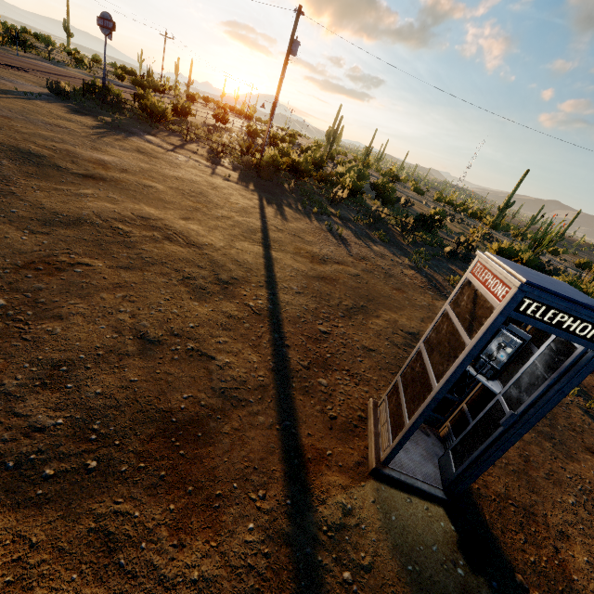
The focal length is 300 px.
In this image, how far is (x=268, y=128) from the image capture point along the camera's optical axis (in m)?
18.0

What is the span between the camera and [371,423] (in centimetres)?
410

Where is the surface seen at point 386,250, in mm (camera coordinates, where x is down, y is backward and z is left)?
(-2143, -13578, -4095)

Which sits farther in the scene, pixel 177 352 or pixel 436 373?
pixel 177 352

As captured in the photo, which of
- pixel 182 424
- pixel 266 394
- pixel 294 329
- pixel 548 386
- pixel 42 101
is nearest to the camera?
pixel 548 386

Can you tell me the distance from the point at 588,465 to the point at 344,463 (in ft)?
16.1

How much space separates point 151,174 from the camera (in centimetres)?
1055

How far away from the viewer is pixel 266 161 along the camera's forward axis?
18.4 meters

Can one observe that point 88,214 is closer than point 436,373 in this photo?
No

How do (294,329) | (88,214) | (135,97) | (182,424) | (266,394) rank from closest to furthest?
(182,424) → (266,394) → (294,329) → (88,214) → (135,97)

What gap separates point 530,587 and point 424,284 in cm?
897

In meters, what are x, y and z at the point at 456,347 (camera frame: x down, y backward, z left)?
(0.52, -3.03, -1.62)

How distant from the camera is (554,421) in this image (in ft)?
19.8

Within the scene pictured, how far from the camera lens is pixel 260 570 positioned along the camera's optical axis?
2.47 meters

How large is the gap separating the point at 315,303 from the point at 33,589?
560cm

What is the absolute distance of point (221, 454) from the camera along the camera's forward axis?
10.5 feet

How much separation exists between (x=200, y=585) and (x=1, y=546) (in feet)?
4.71

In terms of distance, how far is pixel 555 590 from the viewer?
123 inches

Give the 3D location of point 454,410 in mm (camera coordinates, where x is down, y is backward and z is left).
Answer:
(1606, -4195, -2222)

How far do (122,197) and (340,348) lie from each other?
7.06 meters

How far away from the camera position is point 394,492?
348cm

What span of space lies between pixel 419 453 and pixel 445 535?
2.78 feet

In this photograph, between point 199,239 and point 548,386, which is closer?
point 548,386
